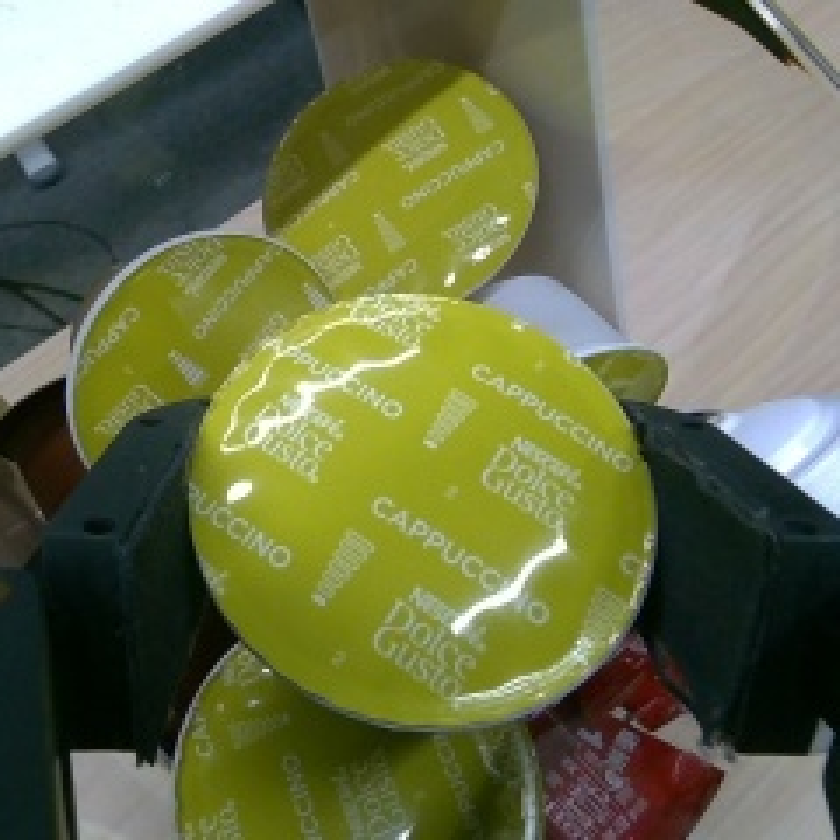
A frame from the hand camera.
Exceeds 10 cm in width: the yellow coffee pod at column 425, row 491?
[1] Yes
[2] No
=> 2
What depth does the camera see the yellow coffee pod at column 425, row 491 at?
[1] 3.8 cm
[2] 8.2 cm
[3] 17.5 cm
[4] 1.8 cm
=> 2
